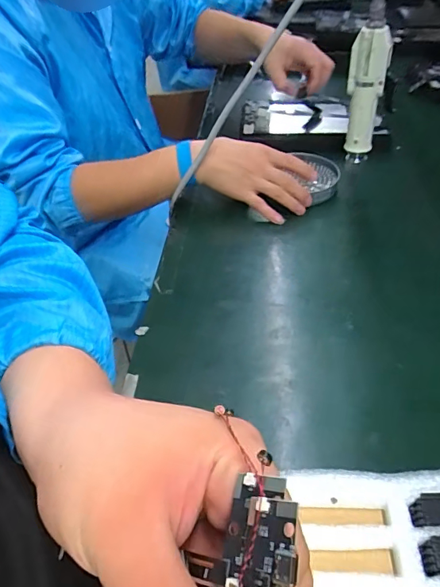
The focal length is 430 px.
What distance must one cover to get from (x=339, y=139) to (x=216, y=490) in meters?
0.682

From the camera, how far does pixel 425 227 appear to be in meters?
0.573

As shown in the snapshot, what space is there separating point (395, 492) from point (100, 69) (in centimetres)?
68.7

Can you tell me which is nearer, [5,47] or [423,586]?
[423,586]

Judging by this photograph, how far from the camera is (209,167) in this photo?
579 mm

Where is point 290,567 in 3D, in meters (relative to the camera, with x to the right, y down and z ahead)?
(0.020, 0.078, 0.121)

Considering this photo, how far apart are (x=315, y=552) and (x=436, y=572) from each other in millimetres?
66

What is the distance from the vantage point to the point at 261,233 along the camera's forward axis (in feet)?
1.872

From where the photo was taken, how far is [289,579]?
12.0 cm

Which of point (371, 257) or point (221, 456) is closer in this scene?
point (221, 456)

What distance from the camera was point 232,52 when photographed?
0.822 metres

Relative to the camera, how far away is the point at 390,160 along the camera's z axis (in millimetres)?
726

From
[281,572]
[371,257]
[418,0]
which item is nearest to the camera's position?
[281,572]

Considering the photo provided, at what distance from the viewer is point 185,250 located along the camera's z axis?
54.4 cm

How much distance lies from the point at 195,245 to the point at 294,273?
13.4 cm

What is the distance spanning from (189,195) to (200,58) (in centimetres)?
47.1

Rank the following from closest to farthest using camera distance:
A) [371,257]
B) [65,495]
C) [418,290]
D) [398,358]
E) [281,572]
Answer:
[281,572] < [65,495] < [398,358] < [418,290] < [371,257]

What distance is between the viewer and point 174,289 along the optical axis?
486 millimetres

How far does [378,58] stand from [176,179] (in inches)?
11.29

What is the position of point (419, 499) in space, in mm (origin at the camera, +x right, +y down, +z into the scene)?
(123, 128, 263)

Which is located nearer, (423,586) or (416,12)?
(423,586)

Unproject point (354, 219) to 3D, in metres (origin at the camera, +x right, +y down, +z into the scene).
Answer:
(0.192, -0.106, 0.607)

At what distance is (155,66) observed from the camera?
5.148ft
